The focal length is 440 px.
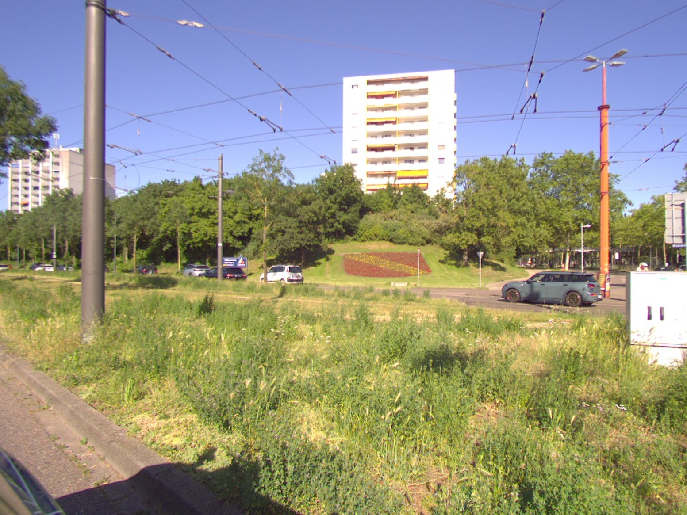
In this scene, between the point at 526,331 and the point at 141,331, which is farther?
the point at 526,331

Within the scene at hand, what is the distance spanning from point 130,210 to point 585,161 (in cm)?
6245

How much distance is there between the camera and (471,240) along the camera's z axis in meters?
43.0

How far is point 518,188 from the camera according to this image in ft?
233

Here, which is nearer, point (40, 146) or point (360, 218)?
point (40, 146)

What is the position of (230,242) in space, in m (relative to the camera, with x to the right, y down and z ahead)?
(-13.66, -1.75, 54.47)

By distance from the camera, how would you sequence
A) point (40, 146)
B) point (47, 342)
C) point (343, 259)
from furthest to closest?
point (343, 259) > point (40, 146) > point (47, 342)

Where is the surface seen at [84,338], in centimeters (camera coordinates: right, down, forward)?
(-400, 122, 708)

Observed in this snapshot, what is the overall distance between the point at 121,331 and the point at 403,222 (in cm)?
4920

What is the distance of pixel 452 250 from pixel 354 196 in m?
13.2

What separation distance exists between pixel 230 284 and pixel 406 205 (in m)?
42.4

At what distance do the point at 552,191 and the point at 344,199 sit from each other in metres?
37.9

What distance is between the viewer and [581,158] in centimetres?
6722

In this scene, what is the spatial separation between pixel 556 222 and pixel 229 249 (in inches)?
2206

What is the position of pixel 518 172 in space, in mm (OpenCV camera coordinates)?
(29962, -14099, 73693)

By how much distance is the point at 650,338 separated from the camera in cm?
630

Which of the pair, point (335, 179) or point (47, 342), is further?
point (335, 179)

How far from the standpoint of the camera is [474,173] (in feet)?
155

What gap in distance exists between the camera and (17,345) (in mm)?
6912

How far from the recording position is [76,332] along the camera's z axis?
795 centimetres

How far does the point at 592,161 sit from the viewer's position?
6622 cm

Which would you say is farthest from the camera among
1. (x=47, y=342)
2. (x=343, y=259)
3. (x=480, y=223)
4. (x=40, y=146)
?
(x=343, y=259)

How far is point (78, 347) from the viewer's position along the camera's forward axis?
6947 mm
